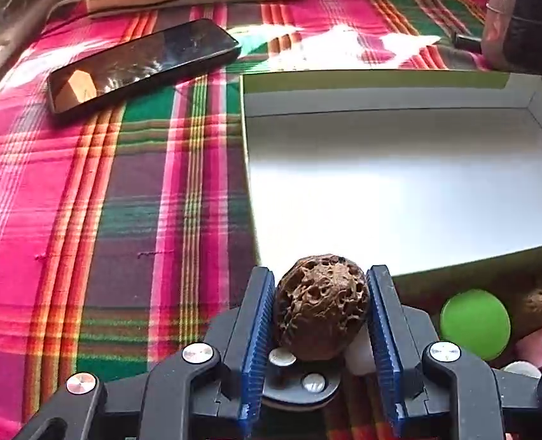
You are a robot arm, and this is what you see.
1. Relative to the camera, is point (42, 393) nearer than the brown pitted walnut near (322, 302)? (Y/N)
N.
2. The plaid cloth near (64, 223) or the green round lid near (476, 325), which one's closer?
green round lid
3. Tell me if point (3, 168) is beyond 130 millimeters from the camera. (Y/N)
Y.
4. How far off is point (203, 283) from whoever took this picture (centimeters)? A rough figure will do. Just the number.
19
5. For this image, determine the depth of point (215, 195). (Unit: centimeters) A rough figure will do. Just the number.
22
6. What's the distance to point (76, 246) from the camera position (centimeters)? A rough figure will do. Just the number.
20
